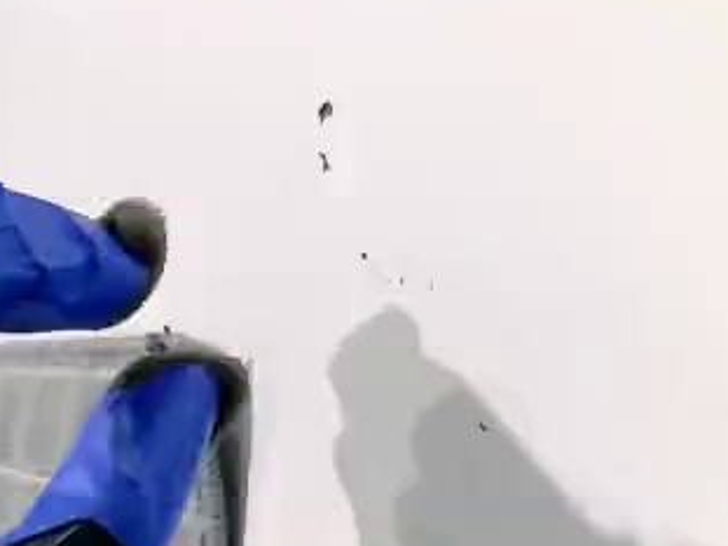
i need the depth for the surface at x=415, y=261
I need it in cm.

15.7 centimetres

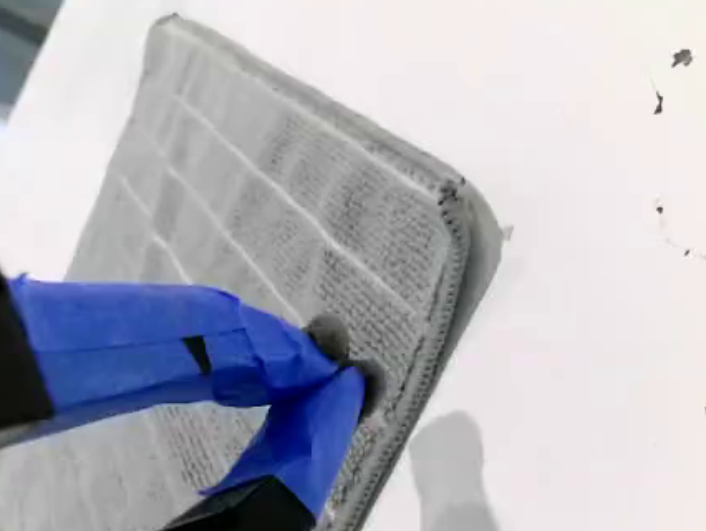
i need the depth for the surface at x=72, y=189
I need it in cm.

53.0 centimetres

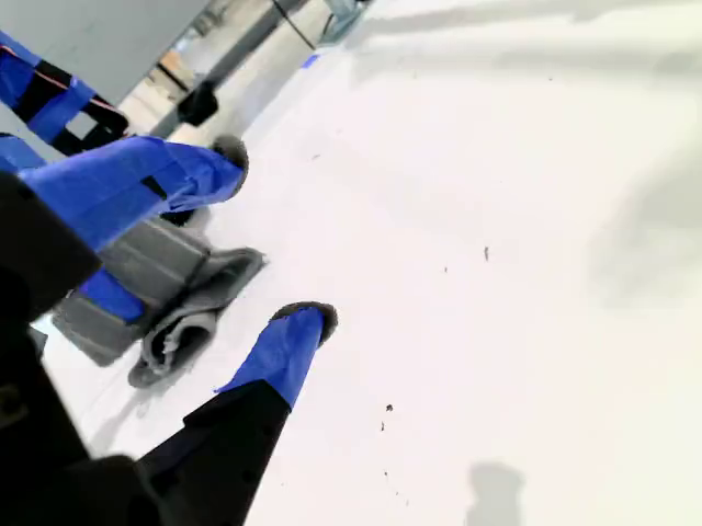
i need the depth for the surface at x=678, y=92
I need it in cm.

24.2 centimetres

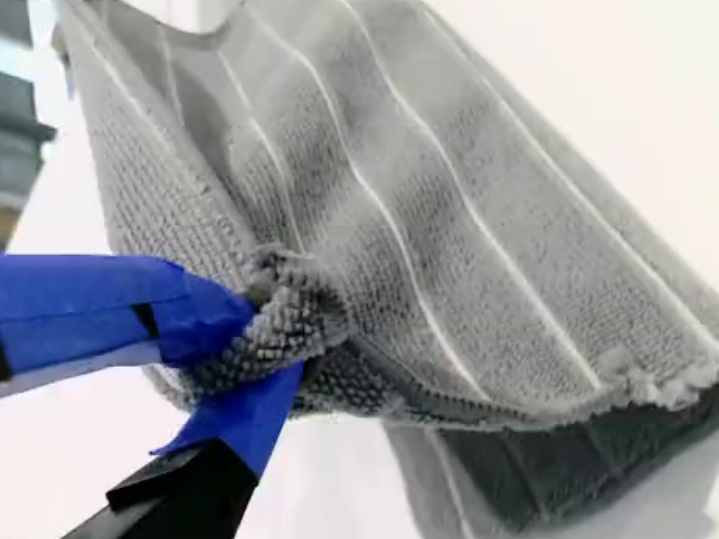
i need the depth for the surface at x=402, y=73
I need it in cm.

27.1 centimetres

